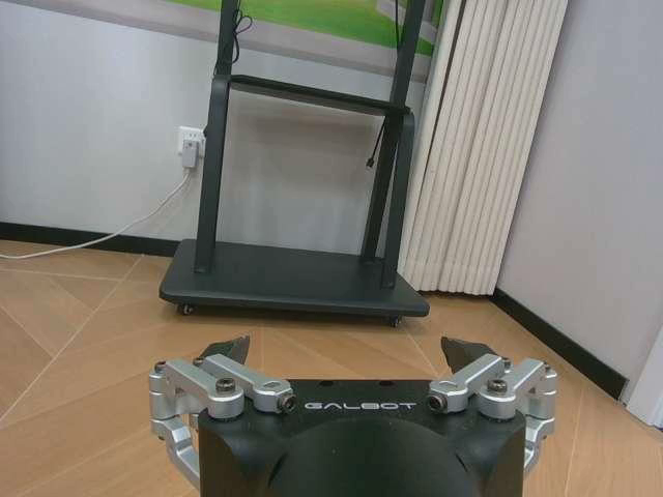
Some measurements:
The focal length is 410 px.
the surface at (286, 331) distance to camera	101.3 cm
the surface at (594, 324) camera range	105.6 cm
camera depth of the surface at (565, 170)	119.1 cm
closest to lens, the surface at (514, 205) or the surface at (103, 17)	The surface at (103, 17)
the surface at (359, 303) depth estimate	104.4 cm
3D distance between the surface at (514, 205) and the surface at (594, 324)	45.6 cm
